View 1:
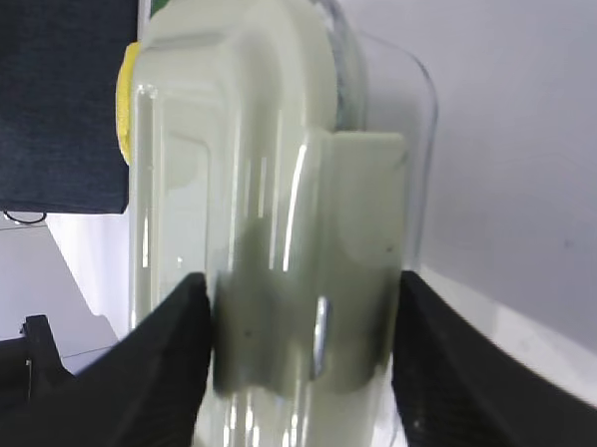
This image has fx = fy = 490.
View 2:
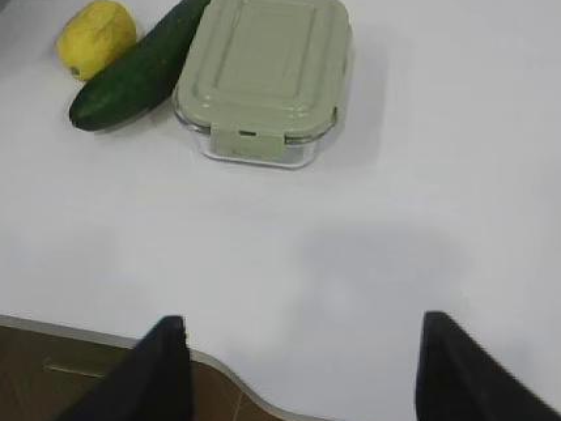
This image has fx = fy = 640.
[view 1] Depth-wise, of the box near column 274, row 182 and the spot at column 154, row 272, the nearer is the box near column 274, row 182.
